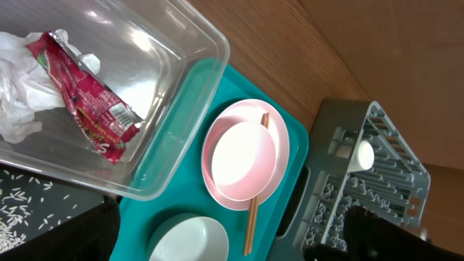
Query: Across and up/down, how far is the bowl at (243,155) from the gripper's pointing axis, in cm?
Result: right: 2 cm, then down: 14 cm
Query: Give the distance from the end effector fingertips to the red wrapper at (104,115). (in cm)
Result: about 23 cm
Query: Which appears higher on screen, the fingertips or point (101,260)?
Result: the fingertips
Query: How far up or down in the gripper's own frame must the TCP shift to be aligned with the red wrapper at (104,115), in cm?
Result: down: 3 cm
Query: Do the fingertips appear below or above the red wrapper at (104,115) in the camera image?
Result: below
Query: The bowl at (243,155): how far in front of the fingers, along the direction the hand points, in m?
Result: about 0.27 m
